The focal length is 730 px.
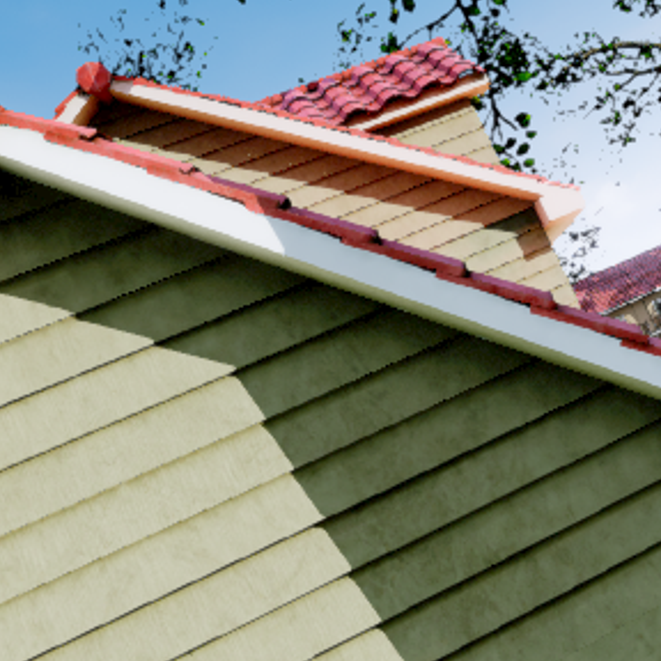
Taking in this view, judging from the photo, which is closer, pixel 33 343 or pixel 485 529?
pixel 485 529

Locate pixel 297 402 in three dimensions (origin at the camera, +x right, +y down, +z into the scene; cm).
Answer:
(-12, 32, 334)

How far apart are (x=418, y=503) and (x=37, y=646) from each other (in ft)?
5.31

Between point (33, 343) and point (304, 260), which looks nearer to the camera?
point (304, 260)

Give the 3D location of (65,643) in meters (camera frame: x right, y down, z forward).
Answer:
(-1.03, 1.27, 3.26)

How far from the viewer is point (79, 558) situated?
3.29m

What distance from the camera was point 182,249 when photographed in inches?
137

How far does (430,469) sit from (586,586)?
0.88 meters

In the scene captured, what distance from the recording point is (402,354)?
3.34 meters

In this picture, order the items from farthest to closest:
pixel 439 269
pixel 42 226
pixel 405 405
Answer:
pixel 42 226, pixel 405 405, pixel 439 269

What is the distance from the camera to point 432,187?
28.3ft

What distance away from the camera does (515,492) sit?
10.6 feet

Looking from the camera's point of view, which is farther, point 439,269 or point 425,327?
point 425,327

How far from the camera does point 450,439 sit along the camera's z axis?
3.27 meters

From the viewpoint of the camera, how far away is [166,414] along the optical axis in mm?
3375

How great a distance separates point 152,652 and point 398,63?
28.0ft

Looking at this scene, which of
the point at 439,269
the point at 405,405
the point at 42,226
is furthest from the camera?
the point at 42,226

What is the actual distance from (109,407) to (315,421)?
87 cm

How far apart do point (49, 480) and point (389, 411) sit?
143 centimetres

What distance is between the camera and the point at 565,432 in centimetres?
325

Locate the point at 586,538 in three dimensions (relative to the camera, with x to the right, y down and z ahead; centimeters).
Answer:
(117, 94, 317)

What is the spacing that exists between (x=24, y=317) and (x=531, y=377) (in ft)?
7.29

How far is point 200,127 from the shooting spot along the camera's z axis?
886cm
